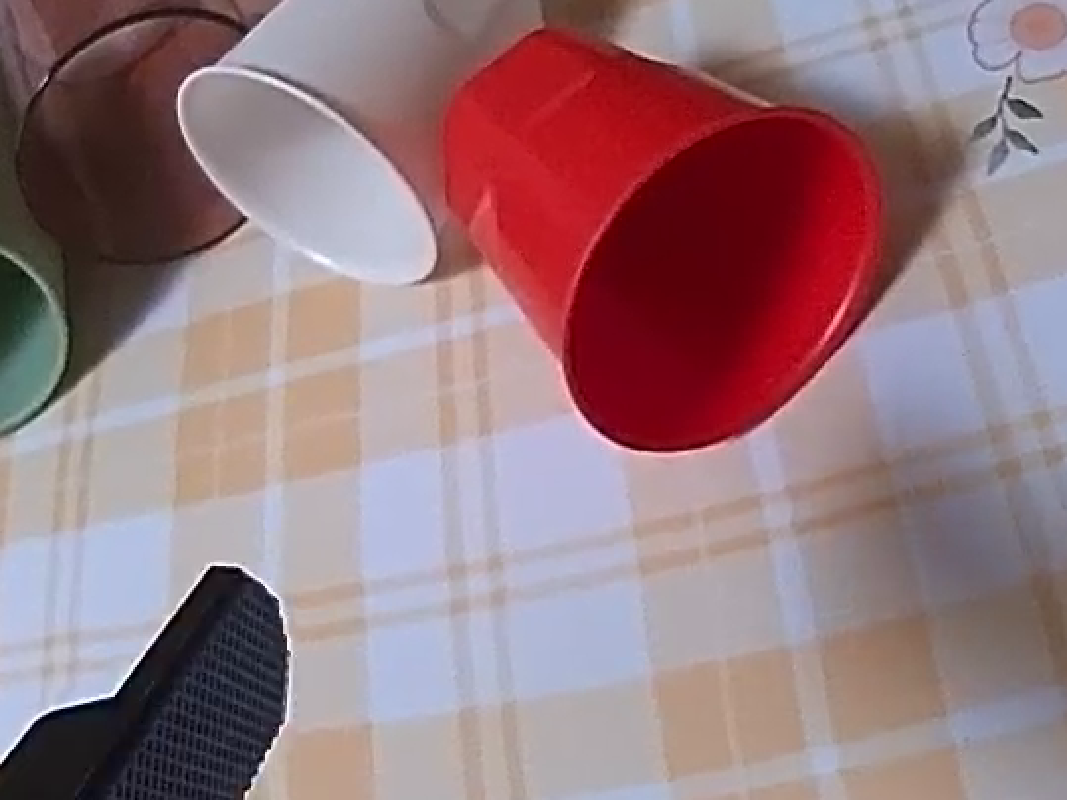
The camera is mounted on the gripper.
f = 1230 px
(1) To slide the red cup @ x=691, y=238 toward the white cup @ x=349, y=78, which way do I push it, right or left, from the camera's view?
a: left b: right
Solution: a
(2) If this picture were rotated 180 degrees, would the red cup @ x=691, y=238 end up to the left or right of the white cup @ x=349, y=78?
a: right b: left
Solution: b
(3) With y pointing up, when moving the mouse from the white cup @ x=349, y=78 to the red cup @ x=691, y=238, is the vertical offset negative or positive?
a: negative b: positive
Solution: a
